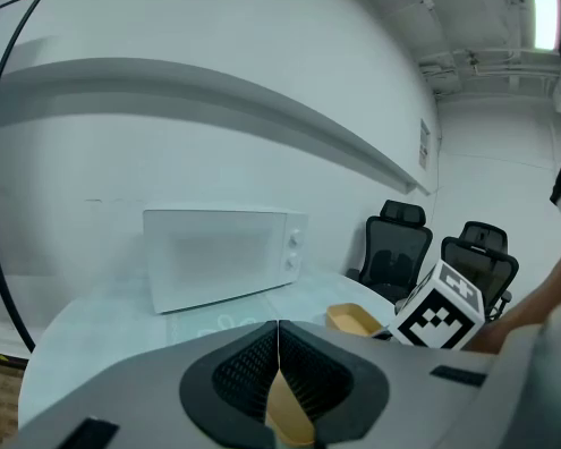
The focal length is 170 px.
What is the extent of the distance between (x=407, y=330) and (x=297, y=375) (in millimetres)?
112

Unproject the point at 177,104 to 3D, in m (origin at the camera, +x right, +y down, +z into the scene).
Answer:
(-0.415, -0.501, 0.565)

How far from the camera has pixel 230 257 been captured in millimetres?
408

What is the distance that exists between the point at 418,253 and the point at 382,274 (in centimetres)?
31.9

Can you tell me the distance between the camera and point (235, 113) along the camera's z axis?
2.294 feet

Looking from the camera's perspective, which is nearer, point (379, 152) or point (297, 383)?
point (297, 383)

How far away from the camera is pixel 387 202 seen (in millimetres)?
1204

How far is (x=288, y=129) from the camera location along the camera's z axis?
0.86m

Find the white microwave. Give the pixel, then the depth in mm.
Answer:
(221, 256), 392 mm

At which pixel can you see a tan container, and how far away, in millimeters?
(354, 318), 418 millimeters

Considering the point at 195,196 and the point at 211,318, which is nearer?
the point at 211,318

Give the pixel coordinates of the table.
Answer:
(92, 324)

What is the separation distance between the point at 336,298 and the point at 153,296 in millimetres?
526

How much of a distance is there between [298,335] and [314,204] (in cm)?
100.0

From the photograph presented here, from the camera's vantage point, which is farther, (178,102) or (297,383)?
(178,102)

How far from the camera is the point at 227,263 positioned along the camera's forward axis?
0.41 metres

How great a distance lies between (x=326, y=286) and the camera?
604 mm

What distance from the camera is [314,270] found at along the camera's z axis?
737 mm

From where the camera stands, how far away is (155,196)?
23.45 inches

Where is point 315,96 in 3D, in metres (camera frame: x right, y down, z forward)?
(0.171, -0.615, 0.722)
